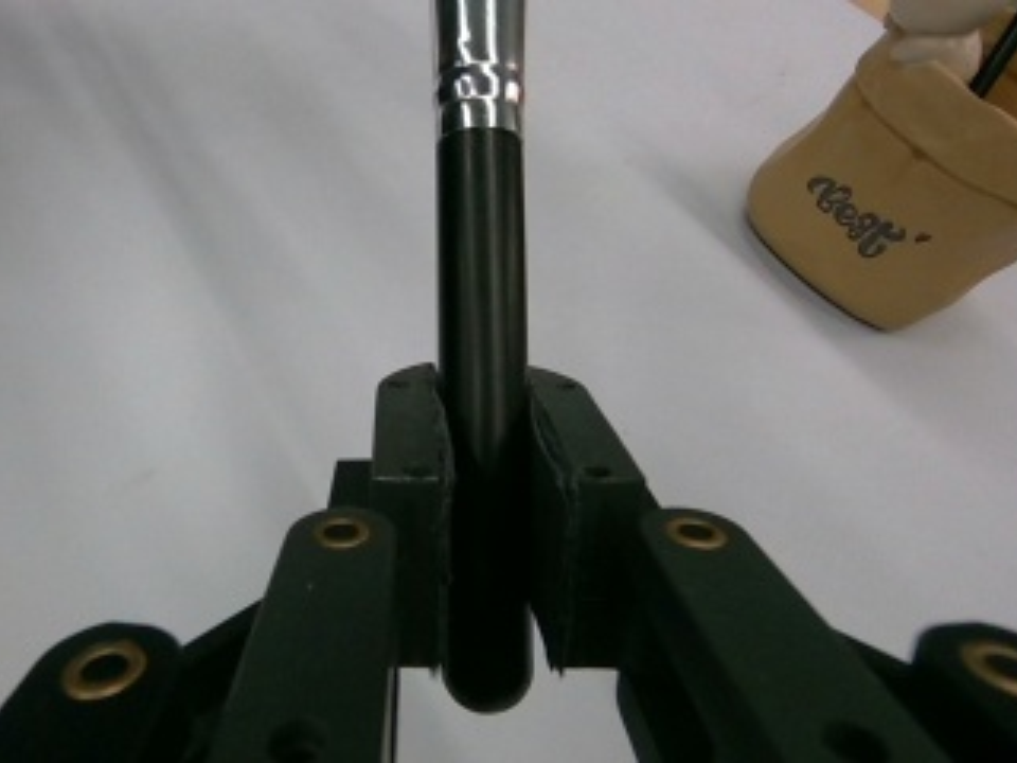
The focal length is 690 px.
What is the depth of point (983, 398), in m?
0.229
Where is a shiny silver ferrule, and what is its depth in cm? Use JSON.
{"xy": [478, 71], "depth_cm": 8.0}
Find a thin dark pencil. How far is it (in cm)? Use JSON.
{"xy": [1009, 42], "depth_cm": 21.1}
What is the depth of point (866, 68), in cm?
20.8
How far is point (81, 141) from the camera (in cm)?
23.8
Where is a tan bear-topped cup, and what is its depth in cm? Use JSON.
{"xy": [910, 195], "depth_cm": 20.4}
